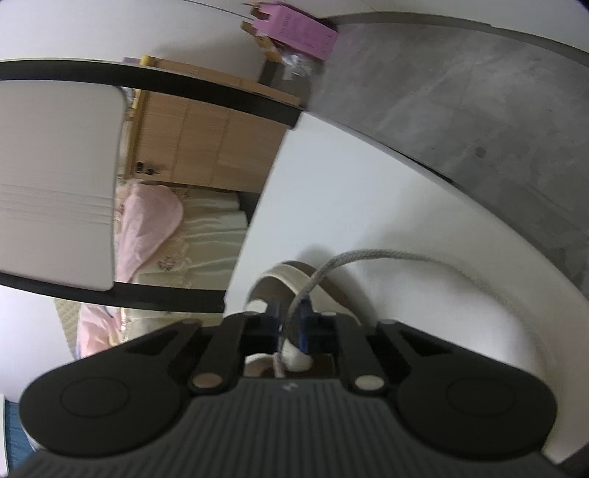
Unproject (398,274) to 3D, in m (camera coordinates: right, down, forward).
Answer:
(0.073, 0.025, 0.170)

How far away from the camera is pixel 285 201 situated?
0.970 feet

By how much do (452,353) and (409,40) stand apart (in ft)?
2.706

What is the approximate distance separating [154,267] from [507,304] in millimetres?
748

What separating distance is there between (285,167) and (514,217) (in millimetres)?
446

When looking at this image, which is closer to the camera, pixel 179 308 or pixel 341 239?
pixel 341 239

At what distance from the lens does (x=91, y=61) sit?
6.62 inches

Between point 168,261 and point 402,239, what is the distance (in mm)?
689

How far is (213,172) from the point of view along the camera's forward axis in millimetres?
921

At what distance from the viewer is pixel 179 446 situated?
0.119 feet

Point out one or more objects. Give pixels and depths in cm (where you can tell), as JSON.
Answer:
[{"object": "table", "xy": [368, 191], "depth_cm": 19.7}, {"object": "shoe", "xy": [279, 279]}, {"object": "lace", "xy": [368, 254]}]

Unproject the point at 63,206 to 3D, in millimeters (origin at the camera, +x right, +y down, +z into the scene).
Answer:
(-272, -37, 247)

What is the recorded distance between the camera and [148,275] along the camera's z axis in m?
0.650

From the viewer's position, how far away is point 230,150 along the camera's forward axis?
0.901m

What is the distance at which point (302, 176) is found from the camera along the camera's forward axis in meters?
0.271

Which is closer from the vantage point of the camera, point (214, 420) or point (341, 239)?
point (214, 420)

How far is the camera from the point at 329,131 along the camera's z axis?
0.238 m

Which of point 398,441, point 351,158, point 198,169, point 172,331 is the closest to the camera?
point 398,441
